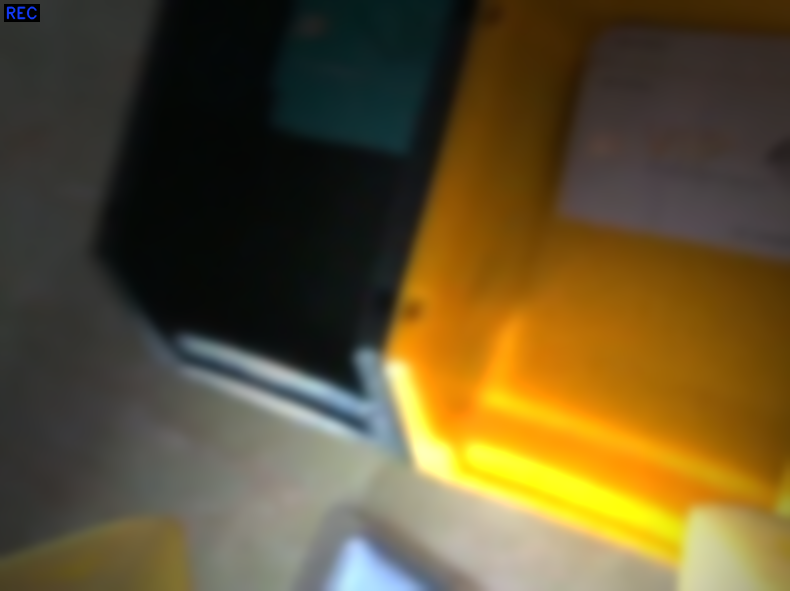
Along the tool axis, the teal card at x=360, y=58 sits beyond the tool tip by 0.282 m.
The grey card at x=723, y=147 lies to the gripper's right.
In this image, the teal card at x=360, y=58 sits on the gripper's left.
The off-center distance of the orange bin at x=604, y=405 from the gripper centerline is 0.061 m right.
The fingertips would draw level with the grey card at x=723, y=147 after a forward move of 0.210 m.
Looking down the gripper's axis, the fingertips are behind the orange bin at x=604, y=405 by 0.187 m.
